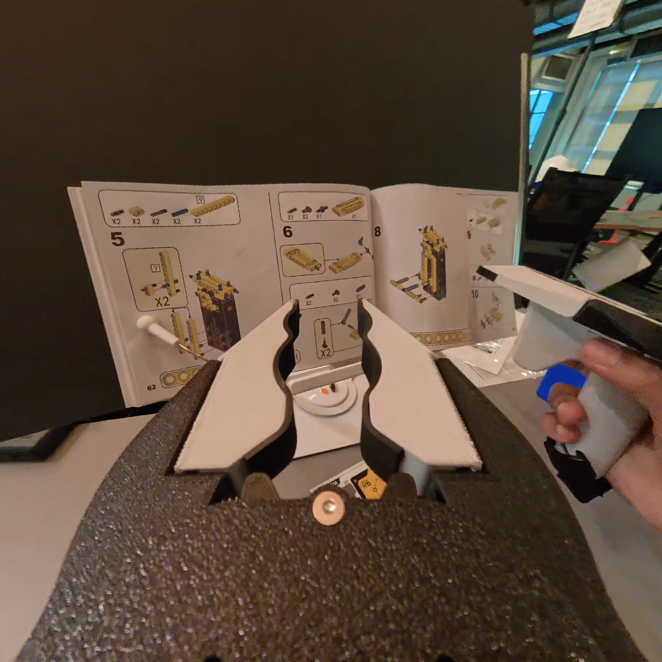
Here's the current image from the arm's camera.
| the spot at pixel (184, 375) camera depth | 18 centimetres |
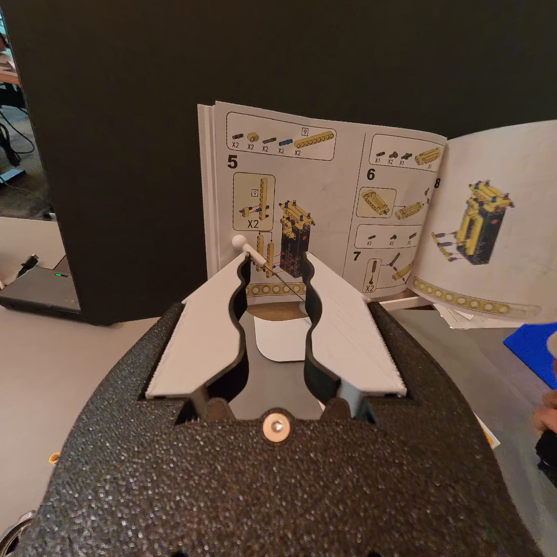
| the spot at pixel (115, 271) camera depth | 14 centimetres |
